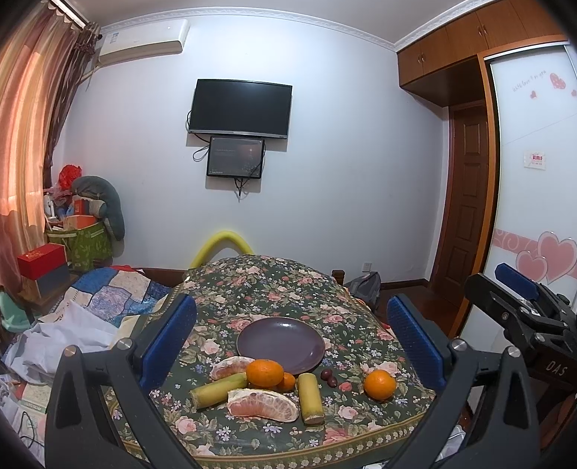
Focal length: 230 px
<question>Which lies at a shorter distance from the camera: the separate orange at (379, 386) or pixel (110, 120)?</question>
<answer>the separate orange at (379, 386)</answer>
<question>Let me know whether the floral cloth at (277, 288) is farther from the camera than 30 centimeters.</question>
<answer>yes</answer>
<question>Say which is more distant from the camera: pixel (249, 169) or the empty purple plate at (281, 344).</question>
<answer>pixel (249, 169)</answer>
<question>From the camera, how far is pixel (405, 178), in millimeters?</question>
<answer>1906 millimeters</answer>
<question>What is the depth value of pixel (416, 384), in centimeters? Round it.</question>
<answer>35 centimeters</answer>
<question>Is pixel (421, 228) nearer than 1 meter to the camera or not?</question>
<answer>no</answer>
